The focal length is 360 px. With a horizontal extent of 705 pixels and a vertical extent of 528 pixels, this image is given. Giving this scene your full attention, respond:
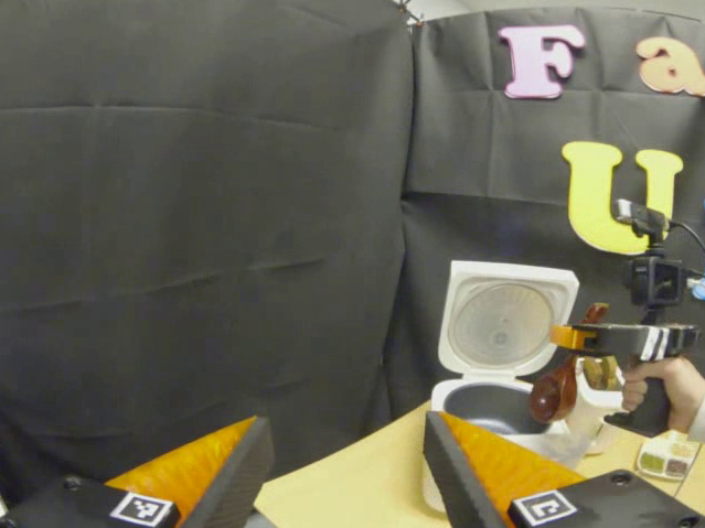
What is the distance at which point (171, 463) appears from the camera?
0.093 metres

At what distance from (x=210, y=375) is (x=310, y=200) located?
1.899 feet

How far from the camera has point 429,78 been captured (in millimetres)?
1175

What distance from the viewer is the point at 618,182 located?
76.2 centimetres

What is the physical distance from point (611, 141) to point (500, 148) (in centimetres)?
37.5

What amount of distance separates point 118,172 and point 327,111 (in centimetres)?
60.6

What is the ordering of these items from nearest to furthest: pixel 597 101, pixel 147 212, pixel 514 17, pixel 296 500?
1. pixel 296 500
2. pixel 147 212
3. pixel 597 101
4. pixel 514 17

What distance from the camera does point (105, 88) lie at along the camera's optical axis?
0.504 metres

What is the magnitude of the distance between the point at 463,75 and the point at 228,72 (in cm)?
85.1

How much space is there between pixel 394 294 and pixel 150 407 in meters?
0.882

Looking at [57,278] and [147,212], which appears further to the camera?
[147,212]

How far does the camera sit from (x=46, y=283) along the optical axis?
0.490m

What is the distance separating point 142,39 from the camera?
20.62 inches

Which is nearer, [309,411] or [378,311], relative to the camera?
[309,411]

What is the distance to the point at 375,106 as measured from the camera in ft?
3.494

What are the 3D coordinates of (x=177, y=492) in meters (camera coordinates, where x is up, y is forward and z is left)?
(-0.079, 0.076, 0.053)

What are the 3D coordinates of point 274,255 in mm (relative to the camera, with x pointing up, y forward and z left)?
(25, 868, 197)

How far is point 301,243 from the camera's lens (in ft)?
3.036

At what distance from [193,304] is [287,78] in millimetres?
702

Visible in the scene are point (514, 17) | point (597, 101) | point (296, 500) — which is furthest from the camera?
point (514, 17)

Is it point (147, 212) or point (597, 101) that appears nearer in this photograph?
point (147, 212)

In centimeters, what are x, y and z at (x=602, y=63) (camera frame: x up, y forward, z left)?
(72.6, 72.4, -80.2)

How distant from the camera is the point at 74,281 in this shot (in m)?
0.533
